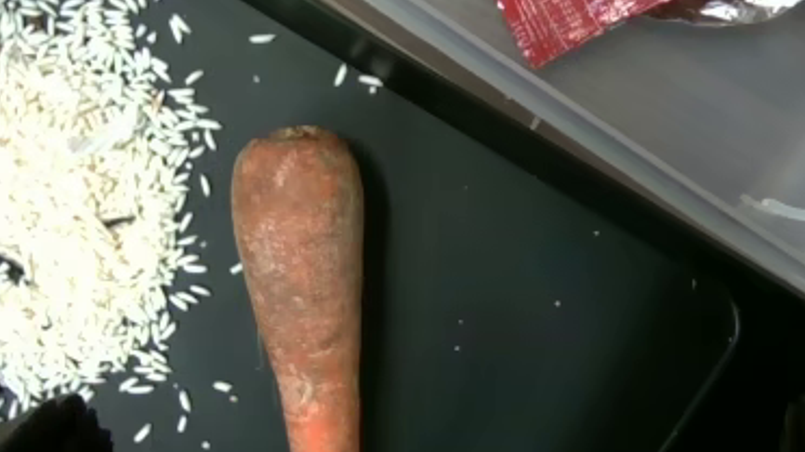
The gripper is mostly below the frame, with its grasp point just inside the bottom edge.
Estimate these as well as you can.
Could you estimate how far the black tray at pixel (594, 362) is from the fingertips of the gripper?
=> Around 131 mm, I'd say.
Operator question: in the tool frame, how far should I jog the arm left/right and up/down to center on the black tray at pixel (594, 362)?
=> Shift 47 mm to the right and 72 mm down.
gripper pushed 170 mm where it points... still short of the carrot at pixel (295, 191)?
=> nope
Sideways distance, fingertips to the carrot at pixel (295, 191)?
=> From here, 36 mm to the left.
